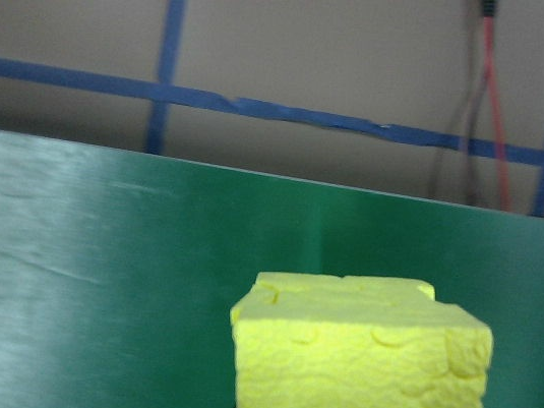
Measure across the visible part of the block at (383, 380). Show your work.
True span ≈ 6.1 cm
Edge pixels: (236, 380), (486, 380)
Apparent span = 486 - 236 = 250 px
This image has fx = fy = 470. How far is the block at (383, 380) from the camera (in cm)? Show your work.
Distance = focal length × true span / apparent span = 470 × 6.1 / 250 = 11.5 cm
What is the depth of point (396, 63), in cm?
27.5
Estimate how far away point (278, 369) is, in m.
0.116
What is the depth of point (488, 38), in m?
0.279
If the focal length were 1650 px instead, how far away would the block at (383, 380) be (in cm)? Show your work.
Distance = focal length × true span / apparent span = 1650 × 6.1 / 250 = 40.3 cm
